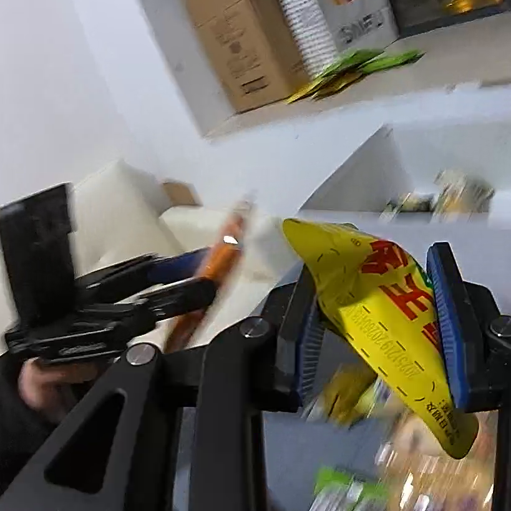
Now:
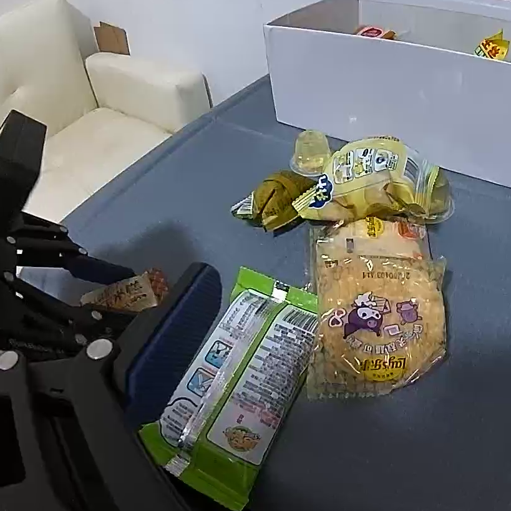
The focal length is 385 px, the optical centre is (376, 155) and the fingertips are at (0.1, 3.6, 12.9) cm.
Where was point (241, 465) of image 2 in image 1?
out of view
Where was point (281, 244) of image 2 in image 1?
[355, 436]
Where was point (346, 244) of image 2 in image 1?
[409, 443]
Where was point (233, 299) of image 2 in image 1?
[316, 496]
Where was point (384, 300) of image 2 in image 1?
[443, 498]
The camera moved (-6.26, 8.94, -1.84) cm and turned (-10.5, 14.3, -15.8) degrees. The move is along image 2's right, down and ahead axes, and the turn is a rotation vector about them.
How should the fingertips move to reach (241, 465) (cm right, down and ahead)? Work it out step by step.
Match in image 1: out of view, so can't triangulate
Depth ≈ 14.1 cm
Right of the camera ≈ -7.0 cm
Down from the camera ≈ 16.0 cm
Offset = (right, down, depth) − fingertips = (-7.0, 16.0, 14.1) − (0.1, 3.6, 12.9) = (-7.1, 12.4, 1.2) cm
Between the fingers? no
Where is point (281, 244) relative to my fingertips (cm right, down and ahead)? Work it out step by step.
Match in image 1: (355, 436)
Lens distortion: too large to triangulate
Depth ≈ 29.0 cm
Right of the camera ≈ -7.5 cm
Down from the camera ≈ 7.0 cm
Offset = (right, down, depth) − fingertips = (-7.5, 7.0, 29.0) − (0.1, 3.6, 12.9) = (-7.6, 3.4, 16.1) cm
Between the fingers? no
